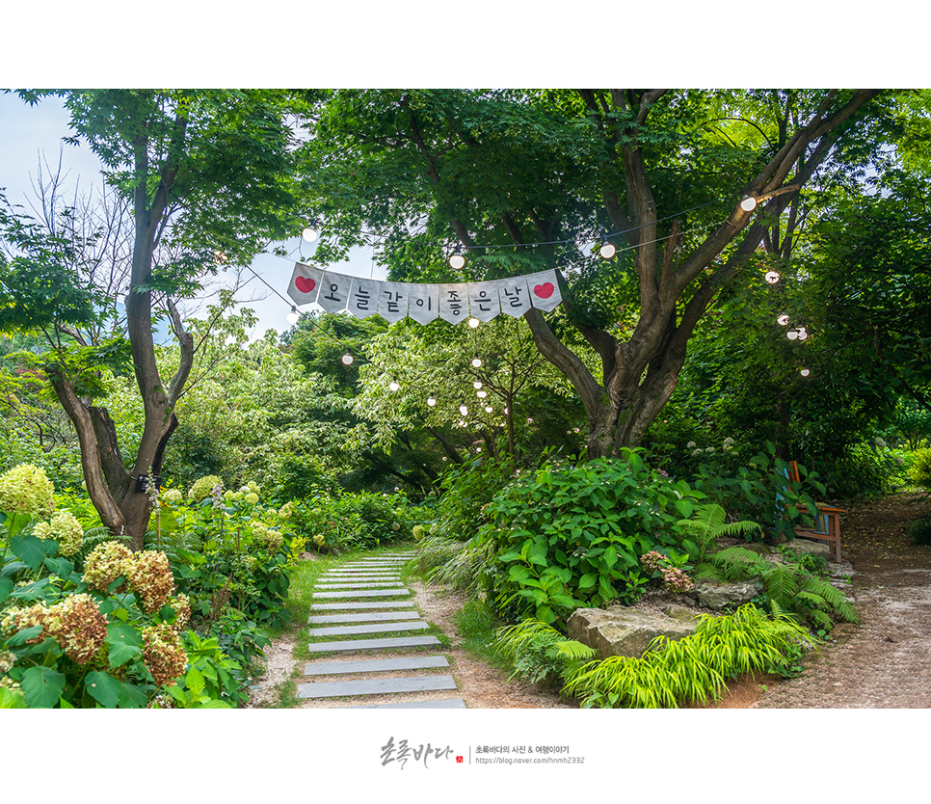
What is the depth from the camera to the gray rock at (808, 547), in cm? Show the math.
Edges: (779, 544), (830, 554)
Actual size across the line of sight ≈ 42.6 cm
Size in the image = sqrt((830 - 779)^2 + (554 - 544)^2) = 52 px
Focal length ≈ 510 px
Distance from the camera = focal length * actual size / size in the image = 510 * 42.6 / 52 = 417.8 cm
